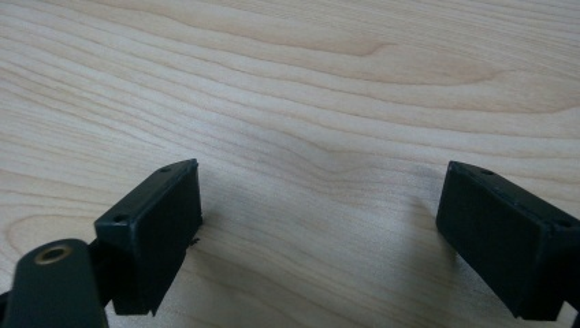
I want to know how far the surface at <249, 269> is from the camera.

9.5 cm.

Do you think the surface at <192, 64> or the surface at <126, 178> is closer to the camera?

The surface at <126, 178>.

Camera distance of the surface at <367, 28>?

14.8 cm.

